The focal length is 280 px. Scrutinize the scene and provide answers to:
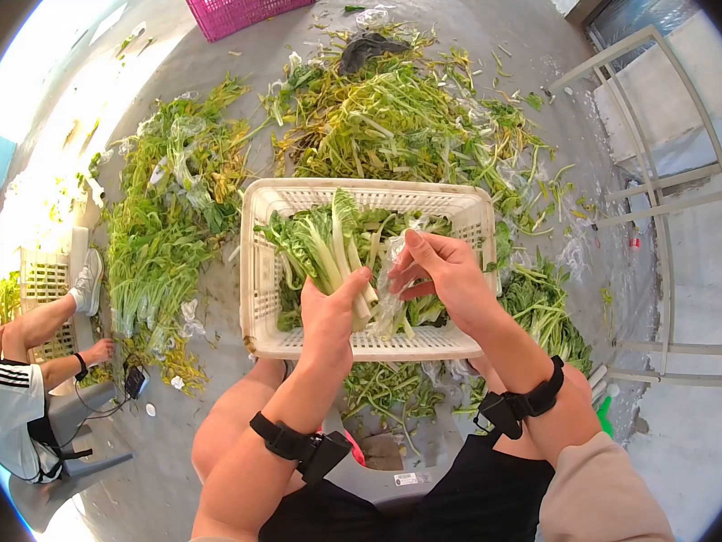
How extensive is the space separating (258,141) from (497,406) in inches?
38.67

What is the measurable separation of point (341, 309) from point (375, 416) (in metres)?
0.670

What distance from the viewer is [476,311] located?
268 millimetres

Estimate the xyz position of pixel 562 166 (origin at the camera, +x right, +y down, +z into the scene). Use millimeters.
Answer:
(865, -455, 897)

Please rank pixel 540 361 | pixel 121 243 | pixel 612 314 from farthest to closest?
pixel 612 314 > pixel 121 243 > pixel 540 361

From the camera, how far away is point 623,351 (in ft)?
2.806

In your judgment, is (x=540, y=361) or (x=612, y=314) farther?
(x=612, y=314)

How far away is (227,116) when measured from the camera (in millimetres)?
826

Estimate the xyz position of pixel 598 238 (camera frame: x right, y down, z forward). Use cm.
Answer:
(105.9, -14.7, 89.3)

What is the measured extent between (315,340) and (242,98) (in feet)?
3.277

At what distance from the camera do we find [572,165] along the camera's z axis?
0.910 metres

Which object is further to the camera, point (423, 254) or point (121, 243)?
point (121, 243)

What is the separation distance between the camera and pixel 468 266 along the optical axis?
276 mm

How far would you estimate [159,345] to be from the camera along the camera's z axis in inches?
29.75

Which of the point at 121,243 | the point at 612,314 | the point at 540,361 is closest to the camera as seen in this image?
the point at 540,361

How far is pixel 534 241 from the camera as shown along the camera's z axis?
87.2 cm

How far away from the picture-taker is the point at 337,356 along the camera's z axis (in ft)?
0.935

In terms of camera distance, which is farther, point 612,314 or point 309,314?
point 612,314

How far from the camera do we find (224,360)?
810 mm

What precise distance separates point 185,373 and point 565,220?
5.132 ft

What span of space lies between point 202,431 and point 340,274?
30.5cm

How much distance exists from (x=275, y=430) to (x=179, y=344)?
77.7 cm

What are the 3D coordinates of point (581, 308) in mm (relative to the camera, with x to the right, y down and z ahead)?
(905, 156, 871)
